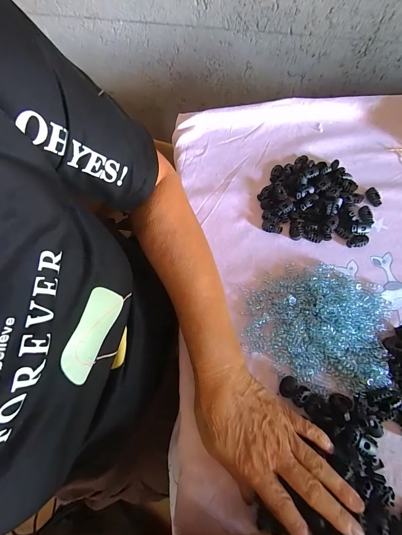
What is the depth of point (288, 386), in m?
0.294
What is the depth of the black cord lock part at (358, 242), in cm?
37.1
